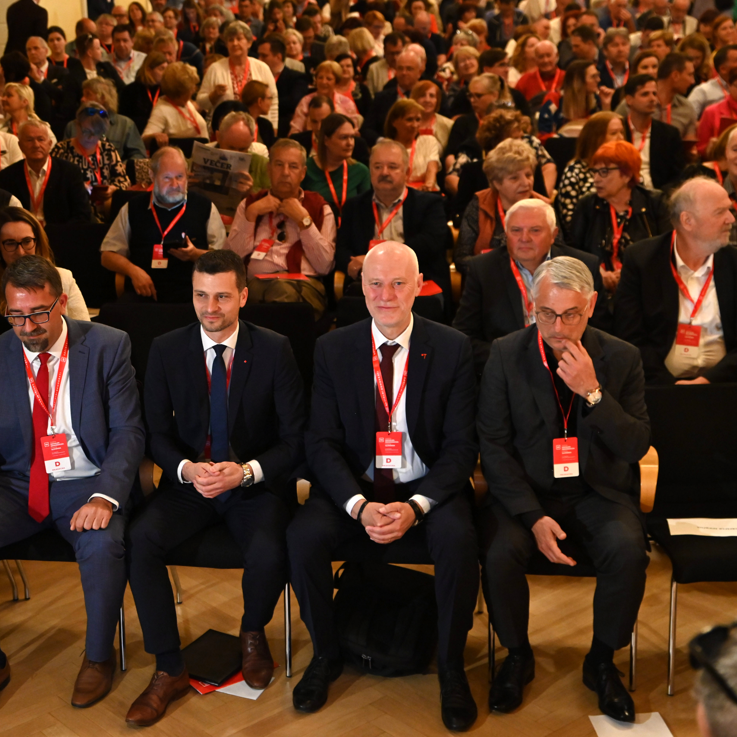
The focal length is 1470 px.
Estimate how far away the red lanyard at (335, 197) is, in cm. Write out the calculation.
Opposite edges: (327, 170), (341, 226)
Actual size ≈ 29.9 cm
Size in pixels = √((341 − 327)² + (226 − 170)²) = 58 px
Depth = focal length × actual size ÷ size in pixels = 1470 × 29.9 ÷ 58 = 757.8 cm
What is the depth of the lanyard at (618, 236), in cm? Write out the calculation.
Opposite edges: (613, 205), (613, 270)
Actual size ≈ 26.5 cm
Size in pixels = 270 − 205 = 65 px
Depth = focal length × actual size ÷ size in pixels = 1470 × 26.5 ÷ 65 = 599.3 cm
